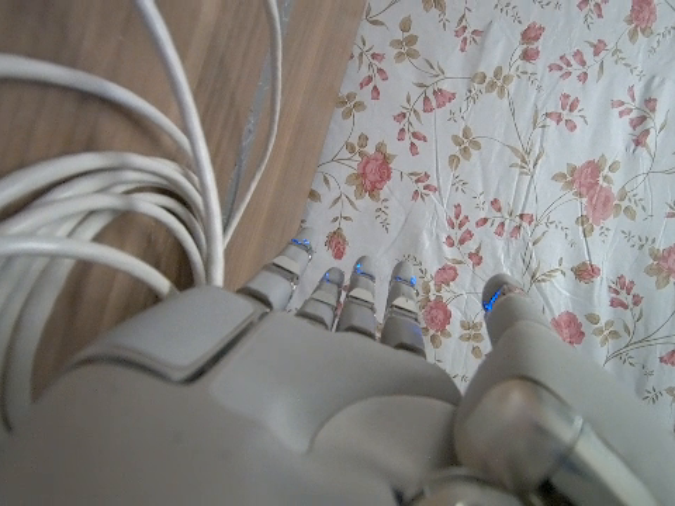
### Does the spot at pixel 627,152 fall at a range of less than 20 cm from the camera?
No

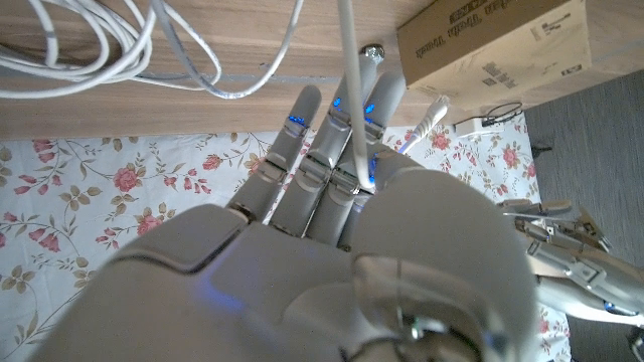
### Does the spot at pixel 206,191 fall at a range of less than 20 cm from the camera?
No

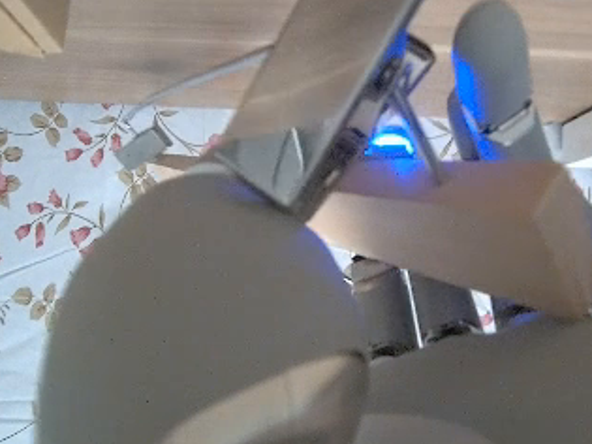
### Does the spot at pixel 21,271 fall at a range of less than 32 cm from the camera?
No

